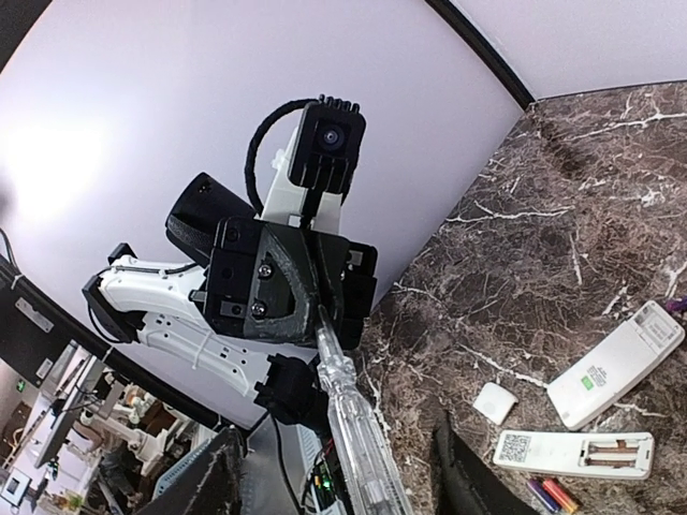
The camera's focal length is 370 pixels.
Prompt: depth from camera for the spot at pixel (193, 387)
Response: 713 millimetres

Prompt: How much farther away does the spot at pixel (243, 379) sit than the spot at pixel (556, 372)?
Response: 167 millimetres

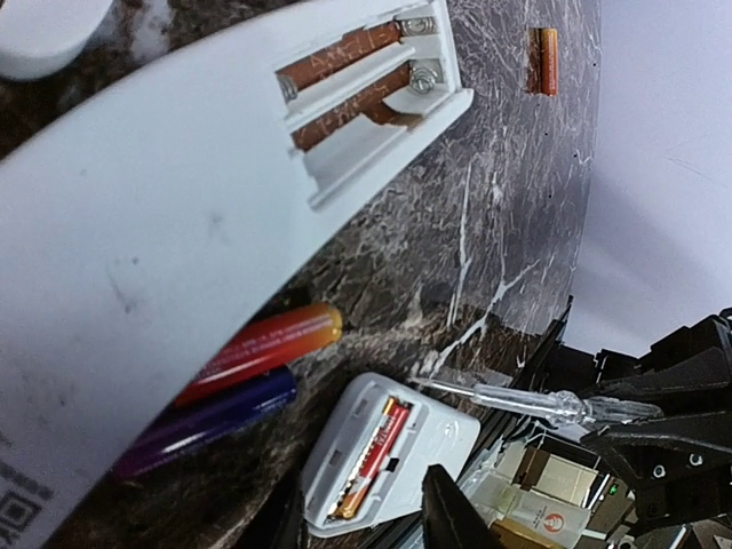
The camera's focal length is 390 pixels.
Prompt: depth from camera for the spot at pixel (232, 361)
Response: 67 millimetres

Prompt: How much farther away does the spot at pixel (350, 227) sit than the spot at pixel (78, 324)?
Response: 65 millimetres

